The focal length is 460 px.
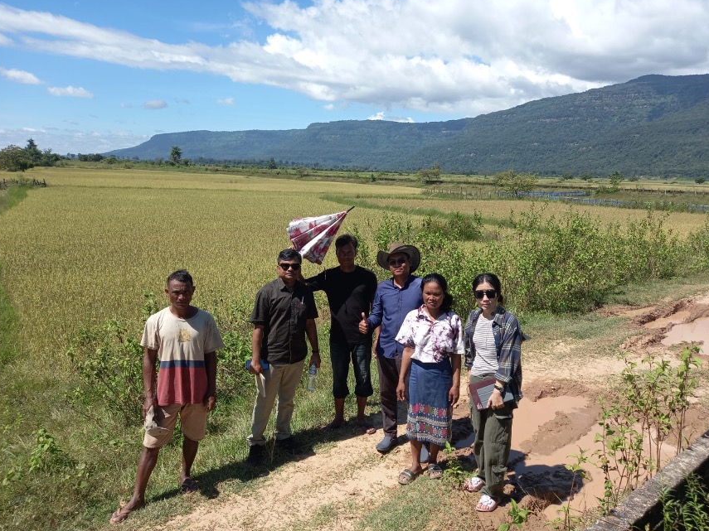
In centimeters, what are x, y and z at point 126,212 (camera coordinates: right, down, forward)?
(-1188, -276, 2441)

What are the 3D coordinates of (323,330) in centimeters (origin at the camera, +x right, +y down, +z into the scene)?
(-49, 104, 739)

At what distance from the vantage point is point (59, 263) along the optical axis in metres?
12.4

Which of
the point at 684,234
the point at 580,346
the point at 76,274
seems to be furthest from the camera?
the point at 684,234

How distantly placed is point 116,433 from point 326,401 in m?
2.15

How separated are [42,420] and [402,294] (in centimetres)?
430

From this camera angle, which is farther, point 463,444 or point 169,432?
point 463,444

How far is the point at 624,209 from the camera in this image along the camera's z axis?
3256 centimetres

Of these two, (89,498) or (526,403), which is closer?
(89,498)

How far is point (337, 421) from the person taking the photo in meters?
4.53

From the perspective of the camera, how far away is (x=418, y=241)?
28.1 ft

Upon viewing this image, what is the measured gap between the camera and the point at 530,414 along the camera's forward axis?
4.67m

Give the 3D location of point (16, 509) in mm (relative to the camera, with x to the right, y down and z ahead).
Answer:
(-2509, 1809, 3465)

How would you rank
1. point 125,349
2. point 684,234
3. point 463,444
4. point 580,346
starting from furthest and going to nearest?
1. point 684,234
2. point 580,346
3. point 125,349
4. point 463,444

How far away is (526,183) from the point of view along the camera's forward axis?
49.6 meters

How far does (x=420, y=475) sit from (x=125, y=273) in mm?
10098

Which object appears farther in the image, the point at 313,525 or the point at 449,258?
the point at 449,258

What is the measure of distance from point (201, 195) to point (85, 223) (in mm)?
18106

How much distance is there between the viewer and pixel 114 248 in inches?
583

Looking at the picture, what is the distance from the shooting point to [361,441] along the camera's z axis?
4.26 m

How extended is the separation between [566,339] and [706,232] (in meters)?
10.3

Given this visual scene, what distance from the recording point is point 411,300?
3.81 meters

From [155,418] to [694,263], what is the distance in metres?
13.0
